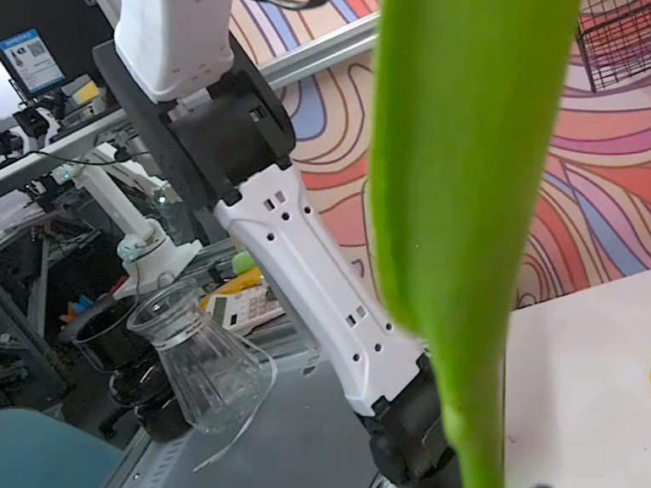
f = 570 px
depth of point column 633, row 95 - 0.60 meters
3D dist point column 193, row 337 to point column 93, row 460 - 0.75 meters
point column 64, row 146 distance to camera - 0.94 meters
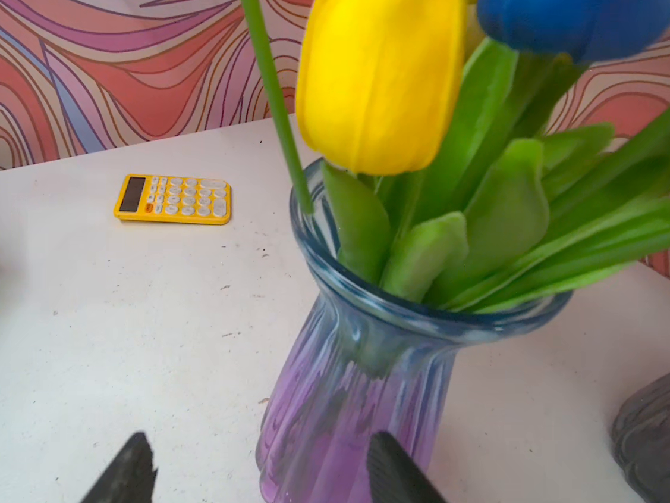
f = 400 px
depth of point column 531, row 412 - 0.38 meters
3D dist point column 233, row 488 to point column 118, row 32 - 0.58 meters
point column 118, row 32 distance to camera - 0.53 meters
